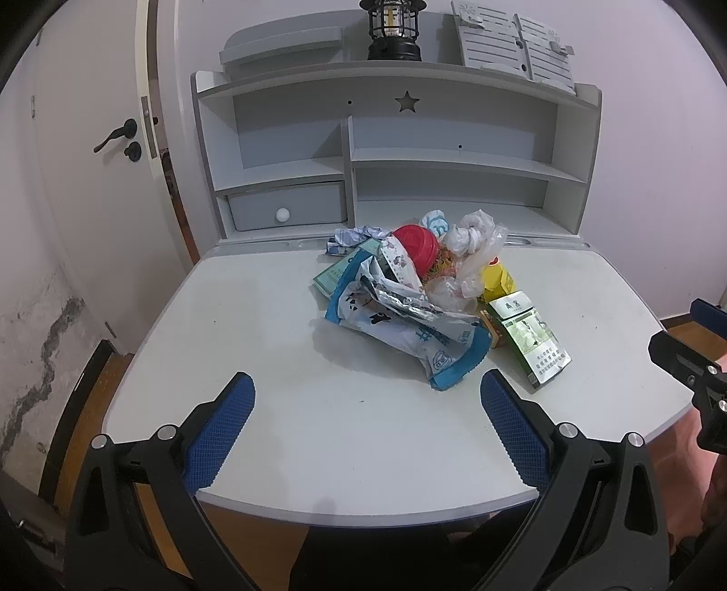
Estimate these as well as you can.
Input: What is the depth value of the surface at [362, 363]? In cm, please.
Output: About 25.1 cm.
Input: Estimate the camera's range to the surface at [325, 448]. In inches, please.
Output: About 7.4 in.
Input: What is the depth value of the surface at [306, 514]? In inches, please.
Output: About 5.9 in.
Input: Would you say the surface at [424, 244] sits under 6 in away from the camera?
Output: Nope.
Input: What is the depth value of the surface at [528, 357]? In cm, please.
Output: About 22.8 cm.
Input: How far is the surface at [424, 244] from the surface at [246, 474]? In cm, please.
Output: About 29.1 cm.
